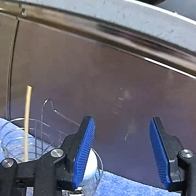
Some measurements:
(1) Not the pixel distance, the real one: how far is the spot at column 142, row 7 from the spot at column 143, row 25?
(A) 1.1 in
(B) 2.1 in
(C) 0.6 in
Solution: (A)
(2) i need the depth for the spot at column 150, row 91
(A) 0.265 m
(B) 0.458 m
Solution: (A)
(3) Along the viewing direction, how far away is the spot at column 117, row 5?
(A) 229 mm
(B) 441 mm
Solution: (A)
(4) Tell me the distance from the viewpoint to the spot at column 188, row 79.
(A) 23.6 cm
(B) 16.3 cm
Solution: (A)
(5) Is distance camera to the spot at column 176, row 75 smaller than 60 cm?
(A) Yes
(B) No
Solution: (A)
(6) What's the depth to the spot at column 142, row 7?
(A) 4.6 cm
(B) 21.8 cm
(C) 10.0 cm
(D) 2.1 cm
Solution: (B)
